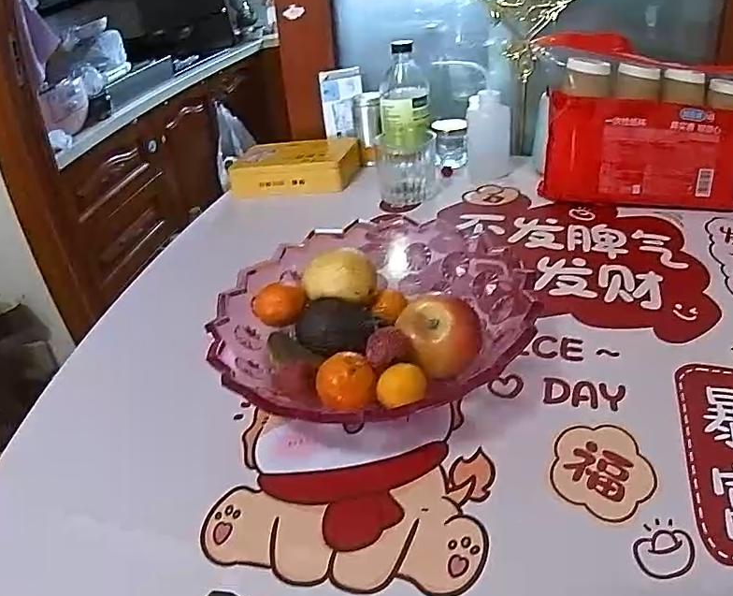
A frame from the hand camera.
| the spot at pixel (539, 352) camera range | 19.8 inches |
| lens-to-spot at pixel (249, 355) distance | 19.2 inches |
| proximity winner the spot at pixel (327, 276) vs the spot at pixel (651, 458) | the spot at pixel (651, 458) |
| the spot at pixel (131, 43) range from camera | 78.8 inches |
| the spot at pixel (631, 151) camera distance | 26.8 inches |
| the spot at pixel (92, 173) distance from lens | 59.6 inches |
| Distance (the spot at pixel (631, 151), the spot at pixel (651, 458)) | 17.7 inches |
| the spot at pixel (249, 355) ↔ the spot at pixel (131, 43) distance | 80.8 inches |
